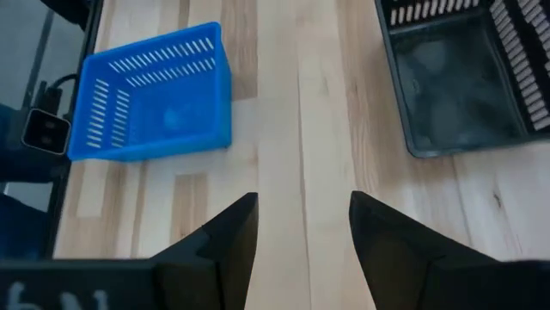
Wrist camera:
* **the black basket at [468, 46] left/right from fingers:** Right: 15.9 cm.
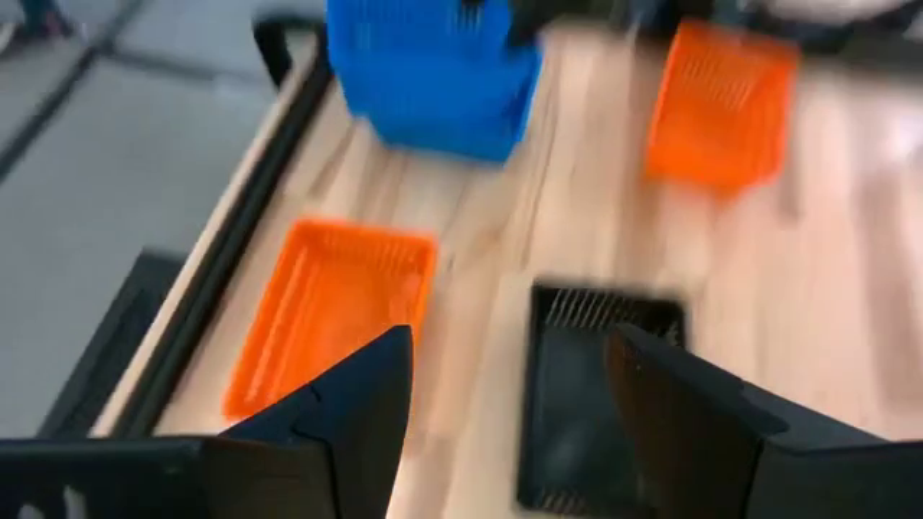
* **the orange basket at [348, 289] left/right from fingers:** Left: 11.0 cm.
